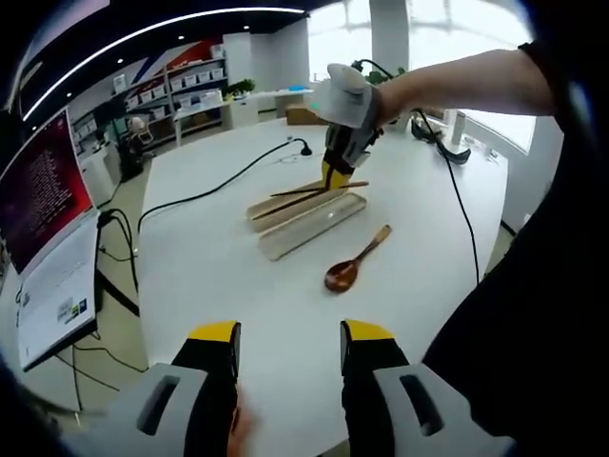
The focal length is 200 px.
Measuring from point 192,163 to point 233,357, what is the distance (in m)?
0.749

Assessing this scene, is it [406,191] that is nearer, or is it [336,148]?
[336,148]

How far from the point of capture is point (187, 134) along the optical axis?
3.820 m

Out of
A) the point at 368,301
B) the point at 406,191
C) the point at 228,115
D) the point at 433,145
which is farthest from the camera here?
the point at 228,115

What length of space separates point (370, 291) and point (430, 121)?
3.814 ft

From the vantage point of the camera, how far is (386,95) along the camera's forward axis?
0.198 m

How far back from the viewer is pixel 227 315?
25.0cm

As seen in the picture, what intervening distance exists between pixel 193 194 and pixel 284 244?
31.6 cm

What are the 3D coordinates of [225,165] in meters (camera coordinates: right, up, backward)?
(-0.232, 0.211, -0.601)

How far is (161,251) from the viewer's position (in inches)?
13.31

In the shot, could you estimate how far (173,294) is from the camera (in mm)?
271

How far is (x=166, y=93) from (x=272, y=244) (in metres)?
5.576

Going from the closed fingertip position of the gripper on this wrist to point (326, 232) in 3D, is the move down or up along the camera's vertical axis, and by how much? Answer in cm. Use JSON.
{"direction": "up", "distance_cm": 4.6}

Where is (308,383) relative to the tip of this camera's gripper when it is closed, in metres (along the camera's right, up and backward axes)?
(0.016, -0.126, -0.059)

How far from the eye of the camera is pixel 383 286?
0.274 metres

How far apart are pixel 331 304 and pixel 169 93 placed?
569.1 centimetres

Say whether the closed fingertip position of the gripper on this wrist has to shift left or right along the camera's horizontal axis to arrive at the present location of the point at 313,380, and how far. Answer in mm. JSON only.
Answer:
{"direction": "right", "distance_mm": 21}

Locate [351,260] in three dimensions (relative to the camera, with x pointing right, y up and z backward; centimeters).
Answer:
(8.3, -4.6, -30.0)

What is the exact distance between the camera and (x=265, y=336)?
23.0 cm

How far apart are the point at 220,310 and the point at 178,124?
11.322 ft

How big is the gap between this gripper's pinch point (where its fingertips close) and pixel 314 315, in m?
0.142

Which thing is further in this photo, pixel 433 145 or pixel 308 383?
pixel 433 145

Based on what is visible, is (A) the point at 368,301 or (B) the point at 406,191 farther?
(B) the point at 406,191

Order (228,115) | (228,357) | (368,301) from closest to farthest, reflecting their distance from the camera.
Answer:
(228,357), (368,301), (228,115)

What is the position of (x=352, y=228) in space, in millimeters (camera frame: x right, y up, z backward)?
(103, 4, -366)

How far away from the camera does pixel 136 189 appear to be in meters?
2.283

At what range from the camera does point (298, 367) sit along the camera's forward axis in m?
0.198
